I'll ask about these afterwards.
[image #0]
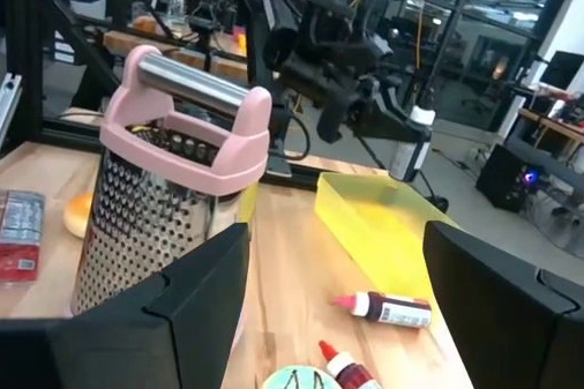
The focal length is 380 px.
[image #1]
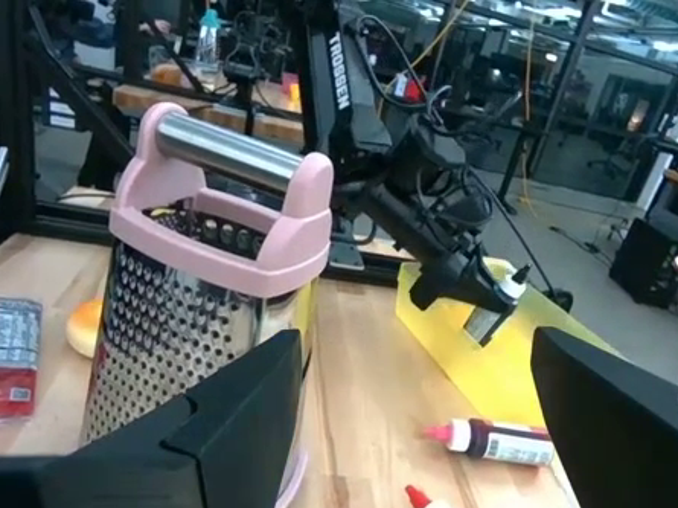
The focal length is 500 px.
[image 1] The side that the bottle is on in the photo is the right.
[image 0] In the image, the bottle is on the right.
